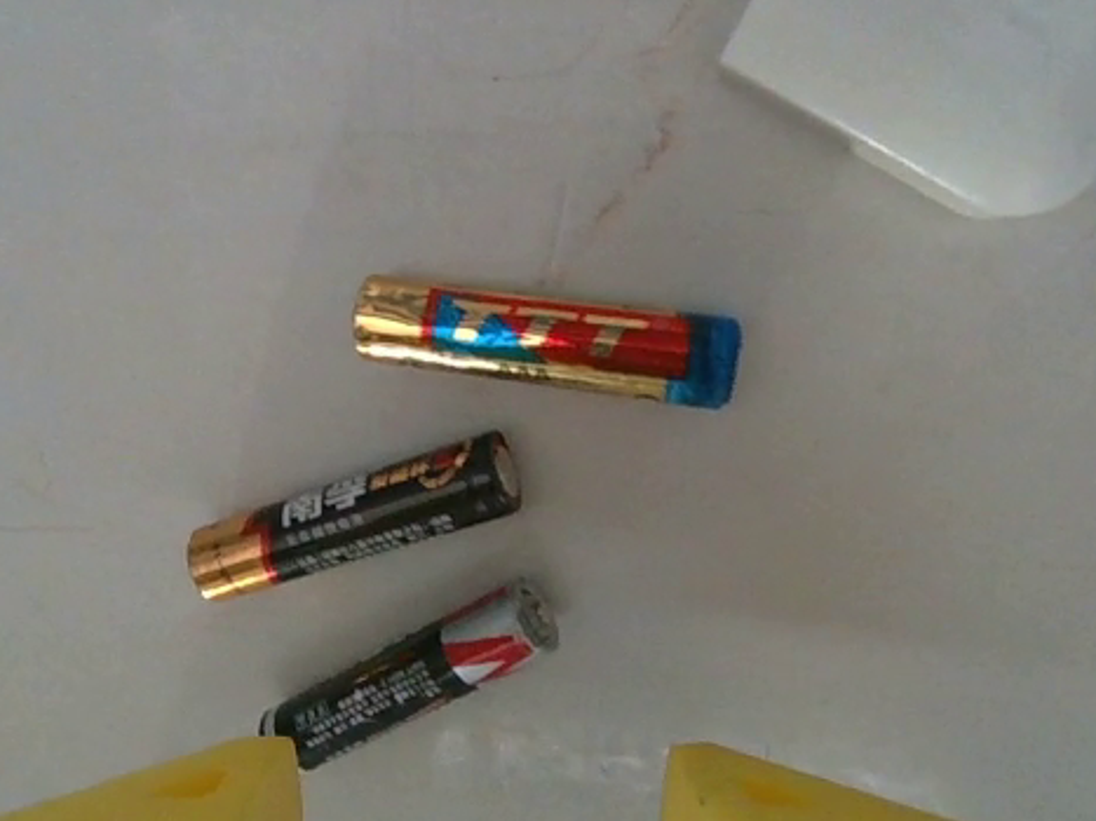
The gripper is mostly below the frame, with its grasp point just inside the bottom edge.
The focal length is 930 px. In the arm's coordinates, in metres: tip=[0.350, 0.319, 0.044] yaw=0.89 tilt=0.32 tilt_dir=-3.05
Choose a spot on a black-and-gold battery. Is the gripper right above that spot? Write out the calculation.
Black-and-gold battery: at (289, 538)
Spot straight below the gripper: (528, 667)
Error right in the picture ≈ -0.028 m
Error up in the picture ≈ 0.019 m
Picture right, in the arm's axes = (cos(yaw), sin(yaw)) = (cos(0.89), sin(0.89)) = (0.629, 0.777)
Picture up, in the arm's axes = (-sin(yaw), cos(yaw)) = (-0.777, 0.629)
Move = error right * picture right + error up * picture up = -0.028 * (0.629, 0.777) + 0.019 * (-0.777, 0.629) = (-0.032, -0.010) m
Goal = tip + move = (0.350, 0.319) + (-0.032, -0.010) = (0.318, 0.309) m
Distance to move = sqrt((-0.032)^2 + (-0.010)^2) = 0.034 m
Lined up (within 0.02 m)? 0.034 >= 0.02, so no
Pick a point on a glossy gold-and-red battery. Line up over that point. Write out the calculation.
Glossy gold-and-red battery: at (545, 341)
Spot straight below the gripper: (528, 667)
Error right in the picture ≈ 0.004 m
Error up in the picture ≈ 0.043 m
Picture right, in the arm's axes = (cos(yaw), sin(yaw)) = (cos(0.89), sin(0.89)) = (0.629, 0.777)
Picture up, in the arm's axes = (-sin(yaw), cos(yaw)) = (-0.777, 0.629)
Move = error right * picture right + error up * picture up = 0.004 * (0.629, 0.777) + 0.043 * (-0.777, 0.629) = (-0.031, 0.030) m
Goal = tip + move = (0.350, 0.319) + (-0.031, 0.030) = (0.319, 0.349) m
Distance to move = sqrt((-0.031)^2 + 0.030^2) = 0.043 m
Lined up before moving (within 0.02 m)? 0.043 >= 0.02, so no
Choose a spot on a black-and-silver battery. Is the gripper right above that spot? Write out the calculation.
Black-and-silver battery: at (416, 679)
Spot straight below the gripper: (528, 667)
Error right in the picture ≈ -0.012 m
Error up in the picture ≈ 0.001 m
Picture right, in the arm's axes = (cos(yaw), sin(yaw)) = (cos(0.89), sin(0.89)) = (0.629, 0.777)
Picture up, in the arm's axes = (-sin(yaw), cos(yaw)) = (-0.777, 0.629)
Move = error right * picture right + error up * picture up = -0.012 * (0.629, 0.777) + 0.001 * (-0.777, 0.629) = (-0.008, -0.009) m
Goal = tip + move = (0.350, 0.319) + (-0.008, -0.009) = (0.342, 0.310) m
Distance to move = sqrt((-0.008)^2 + (-0.009)^2) = 0.012 m
Lined up (within 0.02 m)? 0.012 < 0.02, so yes
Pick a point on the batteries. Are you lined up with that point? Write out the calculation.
Batteries: at (353, 512)
Spot straight below the gripper: (528, 667)
Error right in the picture ≈ -0.019 m
Error up in the picture ≈ 0.022 m
Picture right, in the arm's axes = (cos(yaw), sin(yaw)) = (cos(0.89), sin(0.89)) = (0.629, 0.777)
Picture up, in the arm's axes = (-sin(yaw), cos(yaw)) = (-0.777, 0.629)
Move = error right * picture right + error up * picture up = -0.019 * (0.629, 0.777) + 0.022 * (-0.777, 0.629) = (-0.029, -0.001) m
Goal = tip + move = (0.350, 0.319) + (-0.029, -0.001) = (0.321, 0.318) m
Distance to move = sqrt((-0.029)^2 + (-0.001)^2) = 0.029 m
Lined up (within 0.02 m)? 0.029 >= 0.02, so no
